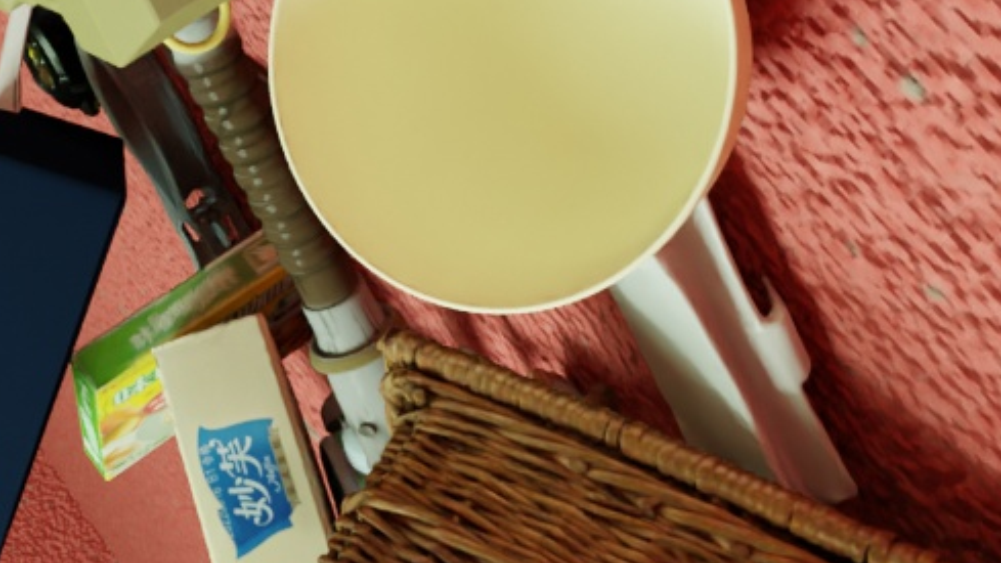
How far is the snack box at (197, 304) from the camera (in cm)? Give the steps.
Edge pixels: (80, 426), (287, 277)
True span ≈ 12.6 cm
Span in the image = √((287 − 80)² + (426 − 277)²) = 255 px
Focal length ≈ 1880 px
Distance from the camera = focal length × true span / span in the image = 1880 × 12.6 / 255 = 92.9 cm
